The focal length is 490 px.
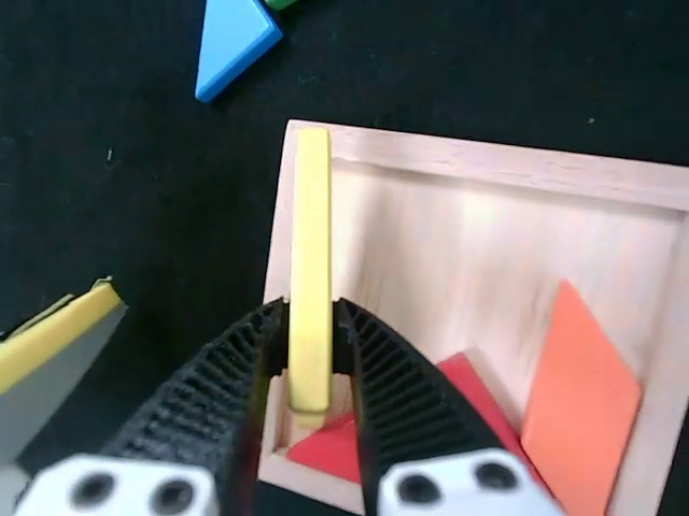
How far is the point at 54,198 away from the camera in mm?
201

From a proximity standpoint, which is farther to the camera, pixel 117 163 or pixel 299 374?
pixel 117 163

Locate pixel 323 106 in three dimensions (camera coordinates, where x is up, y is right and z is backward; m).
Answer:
(0.047, -0.005, -0.161)

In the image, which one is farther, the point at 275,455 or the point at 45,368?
the point at 275,455

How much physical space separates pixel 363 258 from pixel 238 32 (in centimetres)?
8.5

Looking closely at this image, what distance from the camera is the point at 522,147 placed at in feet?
0.477

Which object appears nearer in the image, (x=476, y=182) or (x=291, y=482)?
(x=476, y=182)

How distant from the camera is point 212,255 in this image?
0.590 ft

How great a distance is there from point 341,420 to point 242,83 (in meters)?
0.122

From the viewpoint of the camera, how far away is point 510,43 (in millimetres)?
143

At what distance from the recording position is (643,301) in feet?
0.454

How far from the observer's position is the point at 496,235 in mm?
150

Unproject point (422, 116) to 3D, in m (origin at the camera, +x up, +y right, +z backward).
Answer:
(0.042, 0.026, -0.153)

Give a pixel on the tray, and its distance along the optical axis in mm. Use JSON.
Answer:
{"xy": [484, 161], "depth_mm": 147}

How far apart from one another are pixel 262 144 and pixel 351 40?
0.045 m

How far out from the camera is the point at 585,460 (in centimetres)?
14.6

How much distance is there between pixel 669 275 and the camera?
13.5 centimetres

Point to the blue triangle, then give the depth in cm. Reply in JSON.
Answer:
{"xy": [231, 44], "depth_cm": 16.3}

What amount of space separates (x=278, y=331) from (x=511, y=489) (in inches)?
2.45
